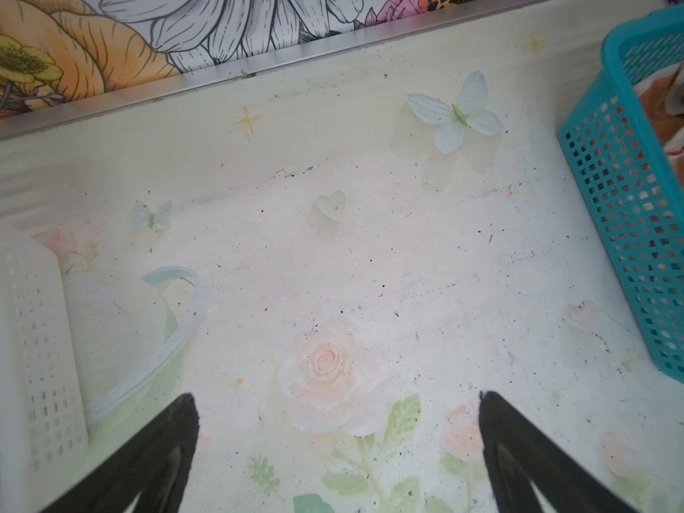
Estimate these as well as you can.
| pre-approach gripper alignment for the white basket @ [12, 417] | left 21.9 centimeters; down 9.5 centimeters |
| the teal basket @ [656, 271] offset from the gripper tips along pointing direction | 16.7 centimeters |
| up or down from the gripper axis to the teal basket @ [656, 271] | down |
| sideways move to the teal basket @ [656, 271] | right 29.9 centimeters |
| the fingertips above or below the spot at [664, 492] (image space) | above |
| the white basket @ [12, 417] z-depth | 19.4 centimeters |
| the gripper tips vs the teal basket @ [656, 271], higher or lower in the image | lower |
